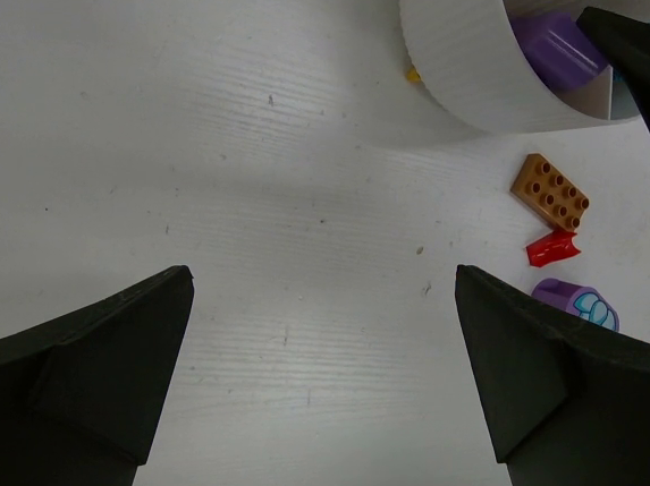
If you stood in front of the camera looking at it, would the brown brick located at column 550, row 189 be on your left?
Yes.
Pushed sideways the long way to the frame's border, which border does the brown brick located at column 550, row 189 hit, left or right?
Left.
